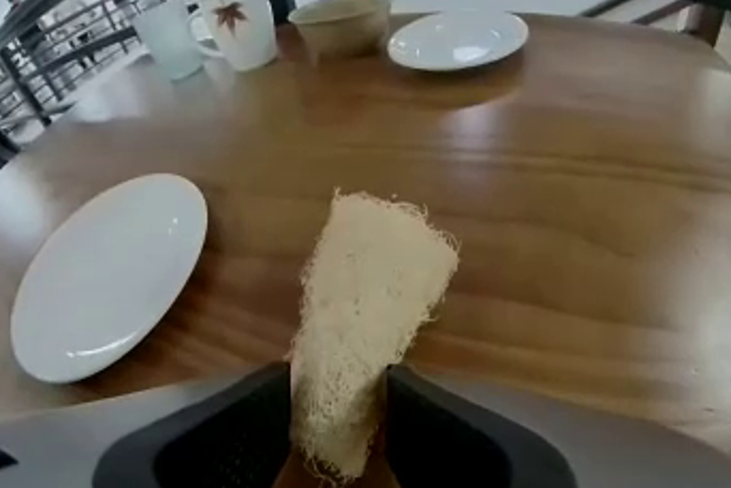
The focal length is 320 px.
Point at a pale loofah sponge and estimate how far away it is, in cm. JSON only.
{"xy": [381, 266], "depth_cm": 10.7}
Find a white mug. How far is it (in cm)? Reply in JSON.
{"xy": [238, 18], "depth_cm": 30.6}
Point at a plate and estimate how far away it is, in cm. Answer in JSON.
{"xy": [462, 37], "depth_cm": 29.4}
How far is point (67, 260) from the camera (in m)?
0.186
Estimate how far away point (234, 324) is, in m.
0.138
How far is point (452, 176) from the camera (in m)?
0.175
